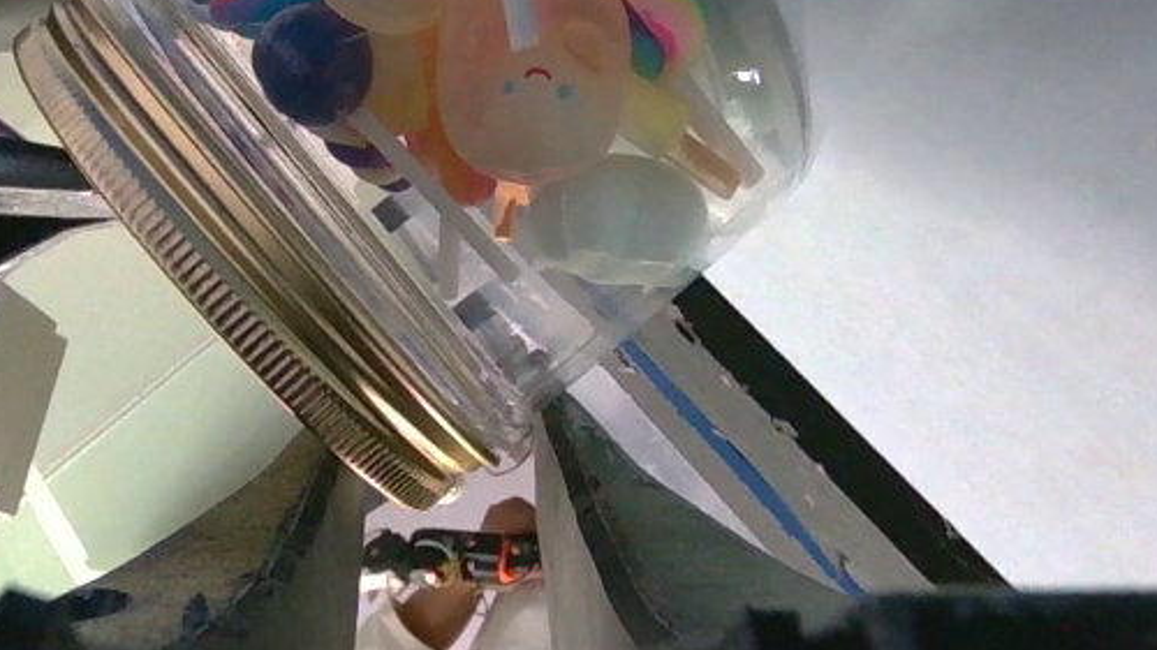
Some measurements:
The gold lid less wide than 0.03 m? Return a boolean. true
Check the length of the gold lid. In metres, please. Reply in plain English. It's about 0.067 m long.
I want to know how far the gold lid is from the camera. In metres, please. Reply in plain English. Its depth is about 0.100 m.
